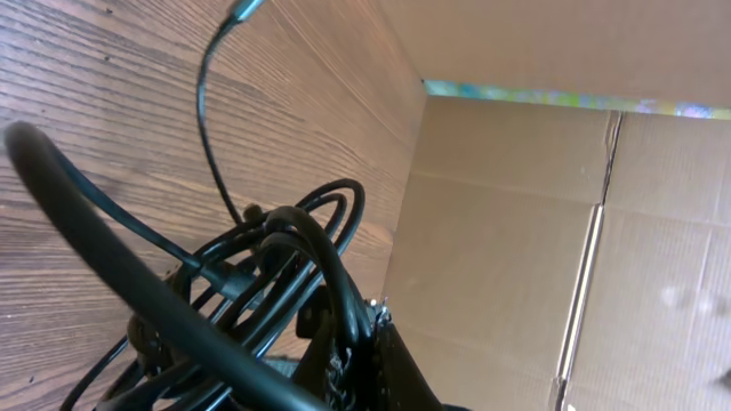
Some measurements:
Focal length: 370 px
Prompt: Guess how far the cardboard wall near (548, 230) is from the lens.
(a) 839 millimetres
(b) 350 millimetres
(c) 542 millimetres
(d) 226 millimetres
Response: (a)

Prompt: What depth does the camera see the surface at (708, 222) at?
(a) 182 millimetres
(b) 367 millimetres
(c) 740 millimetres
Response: (c)

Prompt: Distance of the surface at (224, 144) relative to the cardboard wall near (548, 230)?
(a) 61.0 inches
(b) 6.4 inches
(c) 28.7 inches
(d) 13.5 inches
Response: (c)

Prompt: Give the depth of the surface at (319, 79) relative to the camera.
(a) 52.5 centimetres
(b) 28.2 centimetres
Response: (a)

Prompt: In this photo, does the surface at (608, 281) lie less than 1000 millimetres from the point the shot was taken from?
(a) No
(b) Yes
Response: (b)

